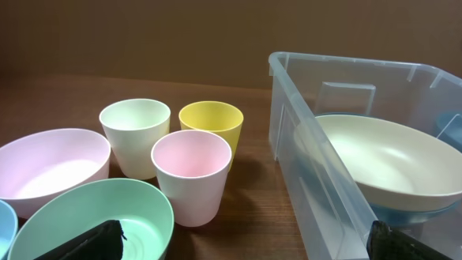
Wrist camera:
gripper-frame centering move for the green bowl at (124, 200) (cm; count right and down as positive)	[-12.6, 9.6]
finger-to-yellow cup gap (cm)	25.9
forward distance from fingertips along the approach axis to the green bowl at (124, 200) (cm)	13.8
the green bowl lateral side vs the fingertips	left
